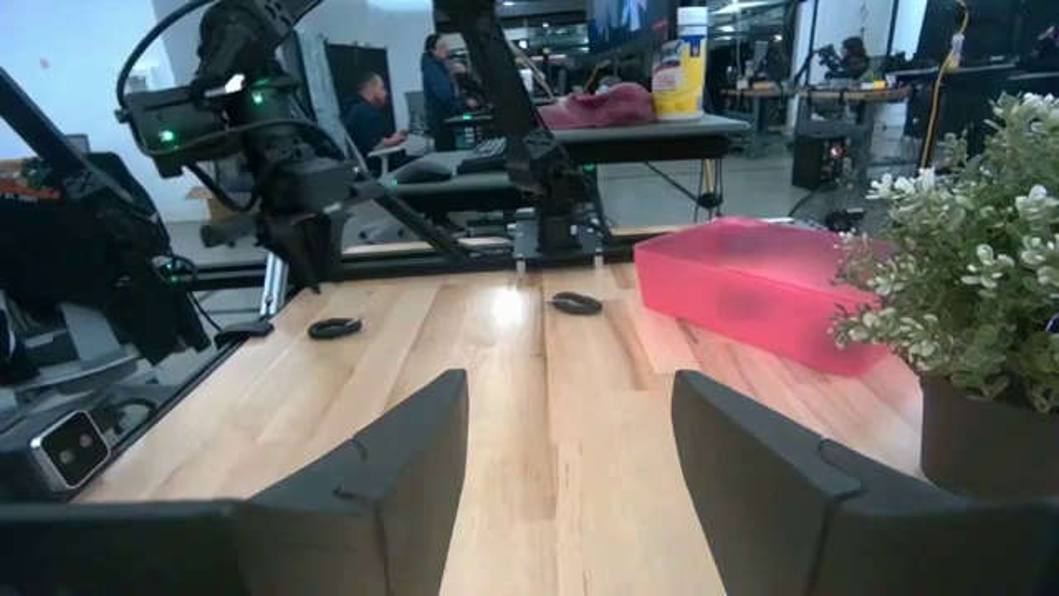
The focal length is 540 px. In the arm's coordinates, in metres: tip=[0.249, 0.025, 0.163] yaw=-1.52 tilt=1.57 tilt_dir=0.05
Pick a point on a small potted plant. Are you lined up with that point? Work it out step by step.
Small potted plant: at (965, 280)
Where the gripper would land if it went straight down: below the picture
Error right in the picture ≈ 0.178 m
Error up in the picture ≈ 0.122 m
Picture right, in the arm's axes = (cos(yaw), sin(yaw)) = (cos(-1.52), sin(-1.52)) = (0.051, -0.999)
Picture up, in the arm's axes = (-sin(yaw), cos(yaw)) = (0.999, 0.051)
Move = error right × picture right + error up × picture up = 0.178 × (0.051, -0.999) + 0.122 × (0.999, 0.051) = (0.131, -0.172) m
Goal = tip + move = (0.249, 0.025) + (0.131, -0.172) = (0.380, -0.147) m
Distance to move = √(0.131² + (-0.172)²) = 0.216 m
Lined up (within 0.02 m)? 0.216 ≥ 0.02, so no
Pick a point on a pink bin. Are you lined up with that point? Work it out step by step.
Pink bin: at (704, 280)
Where the gripper would land if it went straight down: below the picture
Error right in the picture ≈ 0.157 m
Error up in the picture ≈ 0.397 m
Picture right, in the arm's axes = (cos(yaw), sin(yaw)) = (cos(-1.52), sin(-1.52)) = (0.051, -0.999)
Picture up, in the arm's axes = (-sin(yaw), cos(yaw)) = (0.999, 0.051)
Move = error right × picture right + error up × picture up = 0.157 × (0.051, -0.999) + 0.397 × (0.999, 0.051) = (0.405, -0.137) m
Goal = tip + move = (0.249, 0.025) + (0.405, -0.137) = (0.654, -0.112) m
Distance to move = √(0.405² + (-0.137)²) = 0.428 m
Lined up (within 0.02 m)? 0.428 ≥ 0.02, so no
